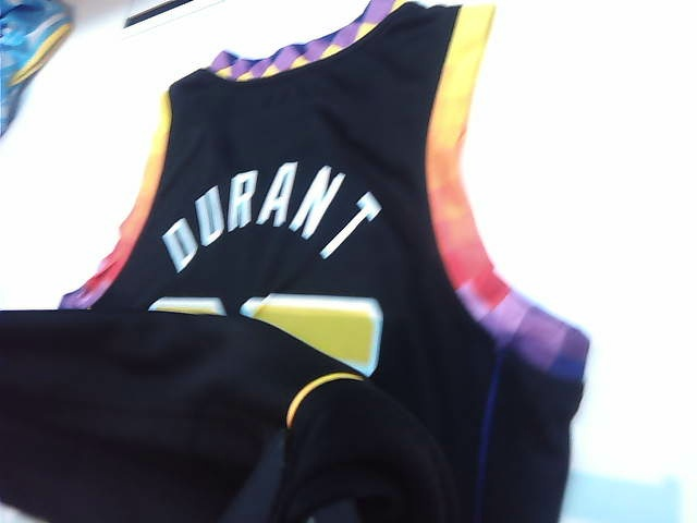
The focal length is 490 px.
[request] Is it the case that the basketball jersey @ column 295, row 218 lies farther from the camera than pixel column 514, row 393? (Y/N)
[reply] Y
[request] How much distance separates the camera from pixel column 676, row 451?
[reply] 7.5 inches
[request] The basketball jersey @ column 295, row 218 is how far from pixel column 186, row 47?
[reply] 9.9 inches
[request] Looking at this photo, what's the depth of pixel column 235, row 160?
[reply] 15.0 inches
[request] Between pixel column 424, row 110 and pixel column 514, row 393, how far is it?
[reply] 6.7 inches
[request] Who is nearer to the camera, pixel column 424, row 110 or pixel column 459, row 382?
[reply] pixel column 459, row 382
